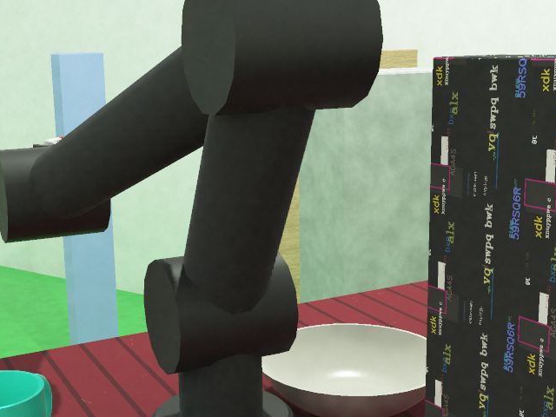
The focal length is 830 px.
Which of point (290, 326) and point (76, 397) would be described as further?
point (76, 397)

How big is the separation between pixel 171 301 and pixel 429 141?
4.997 ft

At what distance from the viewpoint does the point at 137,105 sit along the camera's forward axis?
58.1 cm

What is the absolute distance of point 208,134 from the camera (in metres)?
0.537

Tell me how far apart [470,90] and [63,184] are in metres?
0.373

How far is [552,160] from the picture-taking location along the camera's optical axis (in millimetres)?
419

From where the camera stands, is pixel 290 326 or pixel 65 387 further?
pixel 65 387

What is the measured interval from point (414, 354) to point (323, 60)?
1.315 ft

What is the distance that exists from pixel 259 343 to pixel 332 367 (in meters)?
0.210

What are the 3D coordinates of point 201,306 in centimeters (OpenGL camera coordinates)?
(-5.5, -7.0, -59.3)

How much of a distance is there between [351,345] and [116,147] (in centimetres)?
33.7

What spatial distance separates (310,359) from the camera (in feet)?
2.663

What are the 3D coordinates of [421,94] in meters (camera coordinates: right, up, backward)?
(0.343, 0.272, -2.000)

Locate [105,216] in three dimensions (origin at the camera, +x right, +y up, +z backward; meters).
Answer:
(-0.162, -0.008, -0.779)

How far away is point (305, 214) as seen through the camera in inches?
83.12

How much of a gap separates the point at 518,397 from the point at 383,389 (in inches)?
12.92

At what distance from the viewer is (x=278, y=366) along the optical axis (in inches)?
30.75

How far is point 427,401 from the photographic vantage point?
520mm

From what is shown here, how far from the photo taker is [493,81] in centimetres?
44.5

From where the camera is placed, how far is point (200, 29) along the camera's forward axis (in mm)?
493
